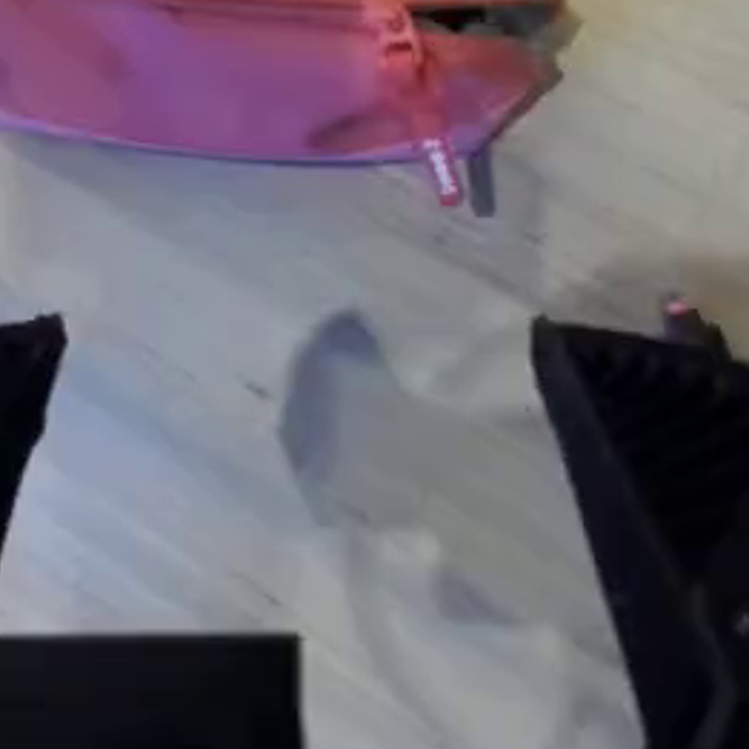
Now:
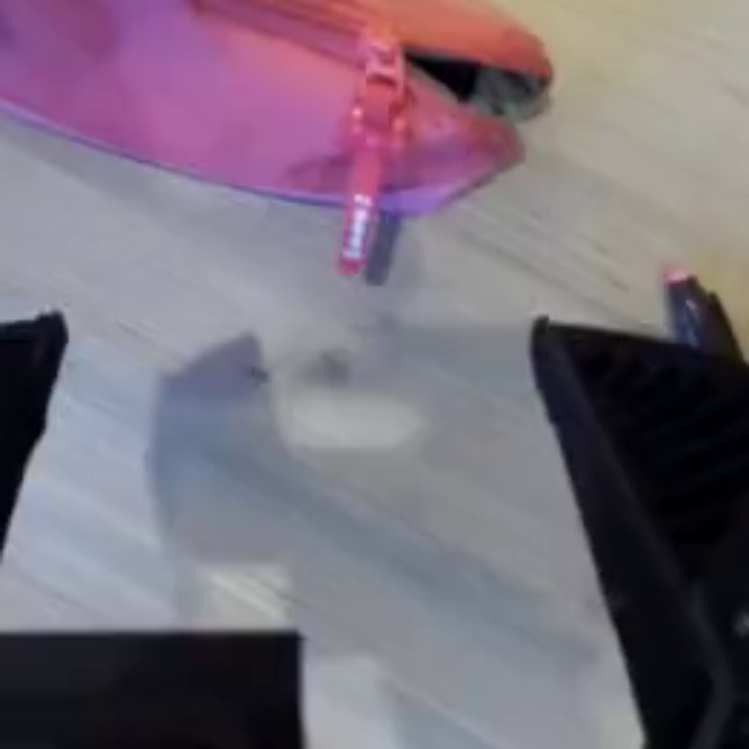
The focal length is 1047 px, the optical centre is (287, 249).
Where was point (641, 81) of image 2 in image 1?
[650, 98]
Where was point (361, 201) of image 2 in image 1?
moved
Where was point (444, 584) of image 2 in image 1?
[432, 604]
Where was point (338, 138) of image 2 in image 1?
moved
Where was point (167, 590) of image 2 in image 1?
[171, 589]
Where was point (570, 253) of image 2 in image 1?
[568, 277]
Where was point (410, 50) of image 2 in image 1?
moved
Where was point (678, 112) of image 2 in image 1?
[689, 131]
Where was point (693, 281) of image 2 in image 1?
[694, 311]
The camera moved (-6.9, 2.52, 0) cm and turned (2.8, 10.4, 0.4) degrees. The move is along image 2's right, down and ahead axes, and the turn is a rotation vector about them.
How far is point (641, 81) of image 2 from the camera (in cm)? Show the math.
Same point in image 1: (650, 98)
Lens distortion: small
Corrected for the turn = (650, 98) rotated by (-2.8, -10.4, -0.4) degrees = (445, 154)
Disparity in x = 445 − 641 = -196 px
Pixels from centre = 445 − 287 = 158 px
Depth = (focal length × move right − pixels from centre × move ahead) / disparity = (1047 × (-6.9) − 158 × 0) / (-196) = (-7224.3 − 0) / (-196) = -7224.3 / (-196) = 36.9 cm
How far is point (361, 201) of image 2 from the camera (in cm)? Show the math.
Same point in image 1: it moved, so can't triangulate
Depth ≈ 30.4 cm
